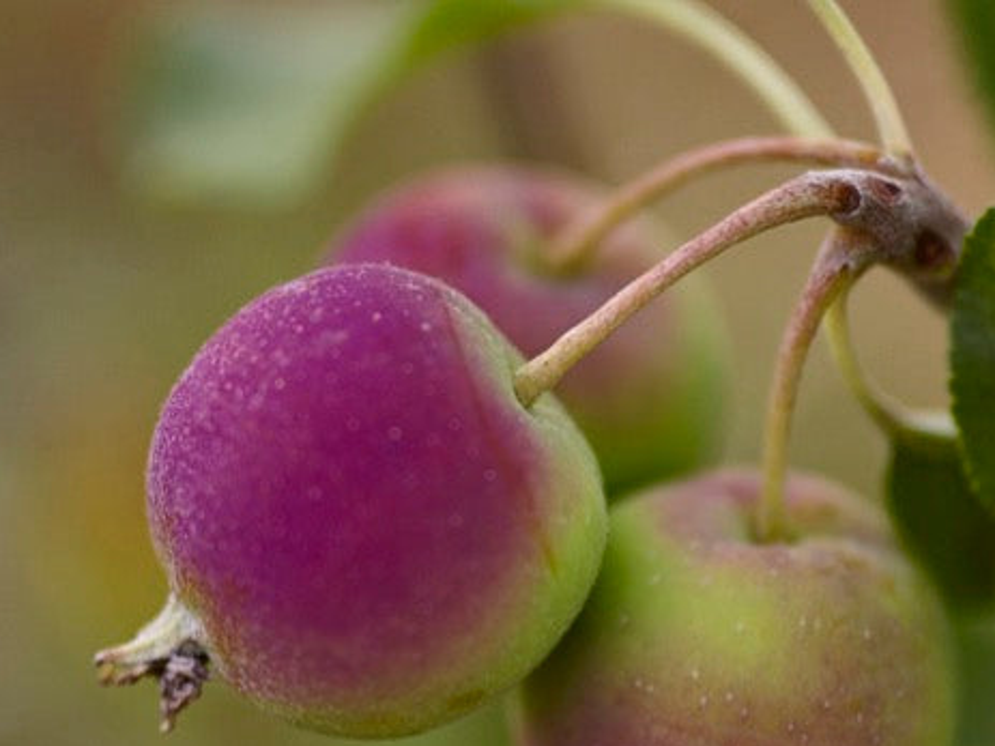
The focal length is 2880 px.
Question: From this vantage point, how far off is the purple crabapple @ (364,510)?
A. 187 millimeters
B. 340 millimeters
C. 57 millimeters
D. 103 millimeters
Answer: A.

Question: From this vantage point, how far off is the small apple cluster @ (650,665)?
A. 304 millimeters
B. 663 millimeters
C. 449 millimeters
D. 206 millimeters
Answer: D.

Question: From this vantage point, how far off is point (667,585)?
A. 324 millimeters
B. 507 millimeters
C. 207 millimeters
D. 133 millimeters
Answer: C.

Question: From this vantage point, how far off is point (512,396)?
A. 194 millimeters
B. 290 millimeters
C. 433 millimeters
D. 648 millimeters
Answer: A.

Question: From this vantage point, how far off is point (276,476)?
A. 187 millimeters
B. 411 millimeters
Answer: A.

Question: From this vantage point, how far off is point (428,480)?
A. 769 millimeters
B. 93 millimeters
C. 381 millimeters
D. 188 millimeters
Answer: D.

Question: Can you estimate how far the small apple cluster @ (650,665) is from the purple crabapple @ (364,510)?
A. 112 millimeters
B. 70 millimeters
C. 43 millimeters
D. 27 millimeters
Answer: D.

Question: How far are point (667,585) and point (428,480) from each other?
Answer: 24 millimeters.

